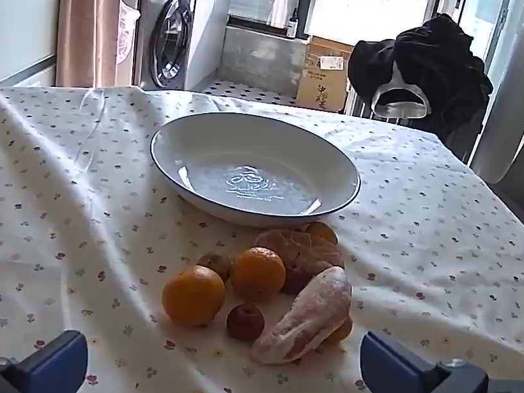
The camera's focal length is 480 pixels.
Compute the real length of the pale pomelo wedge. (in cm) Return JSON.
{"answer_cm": 7.7}
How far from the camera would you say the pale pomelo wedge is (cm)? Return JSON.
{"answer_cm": 29.9}
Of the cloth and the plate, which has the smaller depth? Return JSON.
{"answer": "cloth"}
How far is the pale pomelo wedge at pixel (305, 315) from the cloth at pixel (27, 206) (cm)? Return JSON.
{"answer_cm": 25.9}
